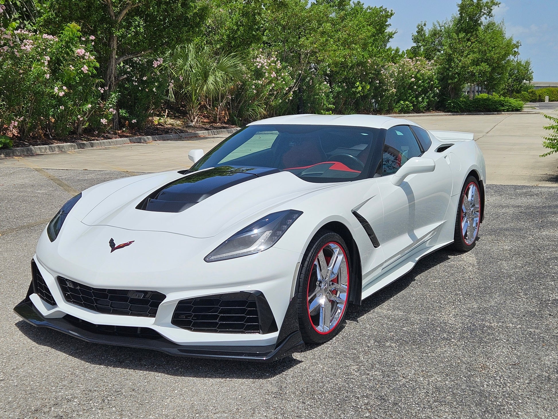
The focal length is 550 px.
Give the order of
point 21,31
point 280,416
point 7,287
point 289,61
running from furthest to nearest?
point 289,61, point 21,31, point 7,287, point 280,416

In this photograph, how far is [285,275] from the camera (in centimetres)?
276

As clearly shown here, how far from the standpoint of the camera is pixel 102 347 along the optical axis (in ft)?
10.1

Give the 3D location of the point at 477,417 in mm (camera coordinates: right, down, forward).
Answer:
(863, 907, 2410)

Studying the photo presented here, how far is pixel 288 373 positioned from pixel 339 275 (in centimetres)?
69

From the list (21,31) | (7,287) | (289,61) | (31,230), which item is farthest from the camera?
(289,61)

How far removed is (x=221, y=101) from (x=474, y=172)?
726 inches

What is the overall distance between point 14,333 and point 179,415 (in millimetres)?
1438

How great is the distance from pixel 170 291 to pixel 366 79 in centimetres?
3137

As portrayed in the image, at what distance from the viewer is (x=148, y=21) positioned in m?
16.9

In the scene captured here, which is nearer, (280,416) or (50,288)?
(280,416)

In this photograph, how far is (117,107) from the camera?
60.4 feet

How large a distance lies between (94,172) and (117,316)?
823 centimetres

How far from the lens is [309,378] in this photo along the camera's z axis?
9.08 ft

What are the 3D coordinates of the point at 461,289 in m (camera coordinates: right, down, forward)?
(1.35, 0.59, 4.11)

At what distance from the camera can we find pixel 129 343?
2.70 m

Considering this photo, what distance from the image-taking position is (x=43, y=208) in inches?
277

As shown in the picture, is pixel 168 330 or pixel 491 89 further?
pixel 491 89

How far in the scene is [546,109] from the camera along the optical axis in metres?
43.7

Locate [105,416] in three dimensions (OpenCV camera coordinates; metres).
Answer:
(-0.75, 0.90, 2.41)

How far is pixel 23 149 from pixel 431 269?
38.6 feet

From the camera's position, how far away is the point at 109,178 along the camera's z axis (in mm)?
9625

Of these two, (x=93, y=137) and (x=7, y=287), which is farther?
(x=93, y=137)
